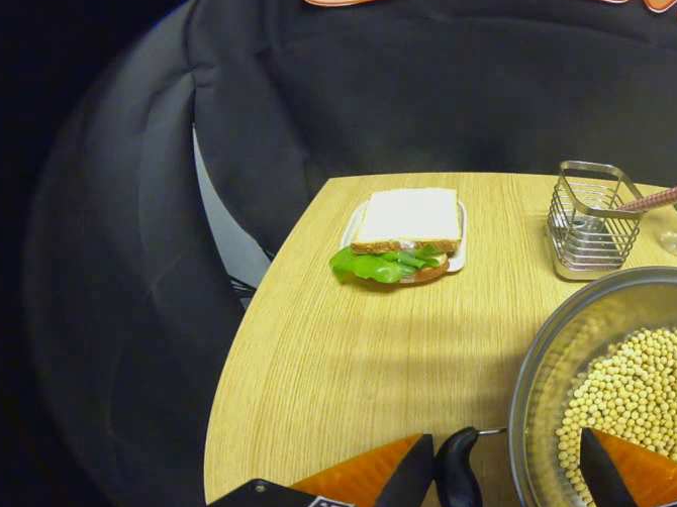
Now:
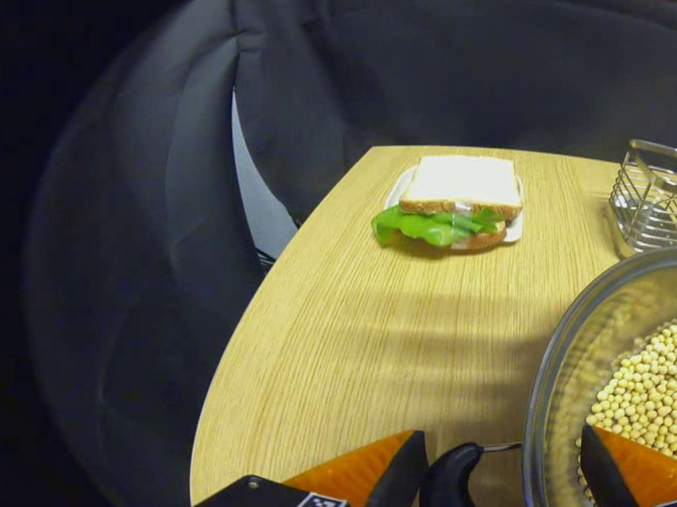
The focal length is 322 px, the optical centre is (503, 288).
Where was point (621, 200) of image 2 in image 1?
[559, 219]
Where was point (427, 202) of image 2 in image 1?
[375, 243]
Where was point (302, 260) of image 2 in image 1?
[274, 299]
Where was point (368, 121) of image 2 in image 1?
[326, 148]
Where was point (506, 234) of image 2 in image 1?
[449, 265]
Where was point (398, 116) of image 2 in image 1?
[352, 144]
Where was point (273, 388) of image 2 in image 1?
[263, 415]
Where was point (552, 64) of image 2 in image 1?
[494, 83]
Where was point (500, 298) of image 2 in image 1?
[446, 324]
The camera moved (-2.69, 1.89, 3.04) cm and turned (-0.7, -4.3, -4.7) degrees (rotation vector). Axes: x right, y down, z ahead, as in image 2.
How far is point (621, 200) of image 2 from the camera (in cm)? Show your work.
In image 1: (559, 219)
Lens distortion: too large to triangulate
Depth by eye ≈ 28.8 cm
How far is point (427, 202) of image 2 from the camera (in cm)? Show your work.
In image 1: (375, 243)
Lens distortion: too large to triangulate
Depth by eye ≈ 23.3 cm
